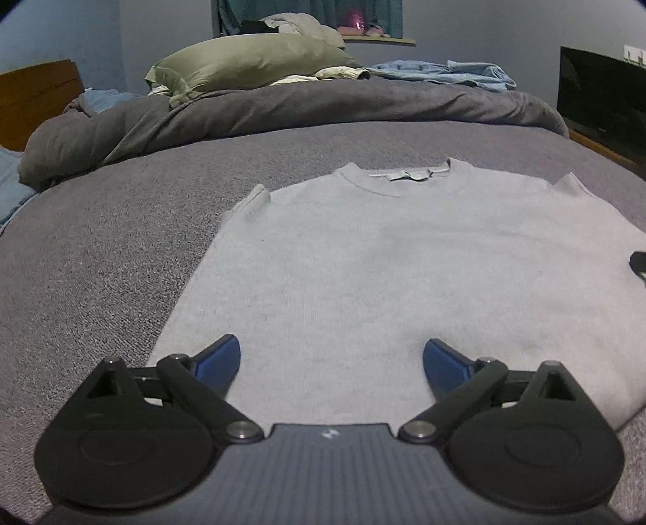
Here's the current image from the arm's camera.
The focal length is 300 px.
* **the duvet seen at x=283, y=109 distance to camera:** 69.7 cm
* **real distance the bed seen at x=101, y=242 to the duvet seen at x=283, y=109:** 56.4 cm
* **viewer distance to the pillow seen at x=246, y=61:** 77.4 cm
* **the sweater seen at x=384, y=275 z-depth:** 22.4 cm
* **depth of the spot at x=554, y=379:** 7.8 cm
